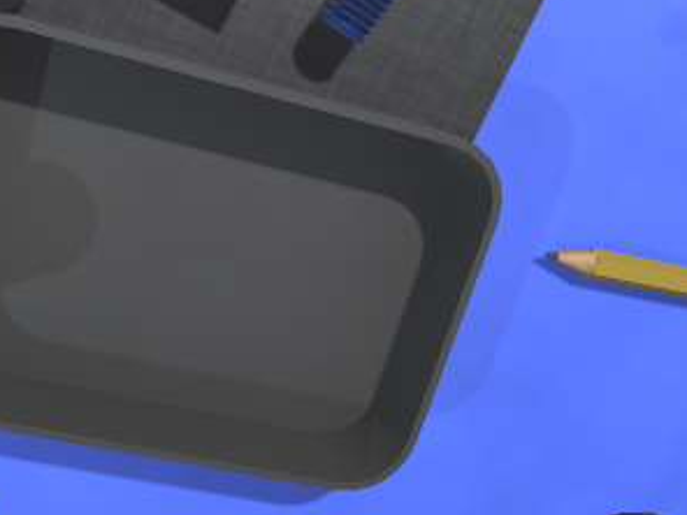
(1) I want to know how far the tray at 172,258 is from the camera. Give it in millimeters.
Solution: 246mm from the camera.
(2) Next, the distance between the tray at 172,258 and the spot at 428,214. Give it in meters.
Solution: approx 0.086m
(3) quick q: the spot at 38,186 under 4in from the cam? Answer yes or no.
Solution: no
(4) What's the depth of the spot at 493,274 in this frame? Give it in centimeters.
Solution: 28.5cm or so.
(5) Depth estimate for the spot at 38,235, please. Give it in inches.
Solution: The camera is 9.1in from the spot at 38,235.
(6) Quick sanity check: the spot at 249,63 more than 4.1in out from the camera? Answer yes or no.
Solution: yes
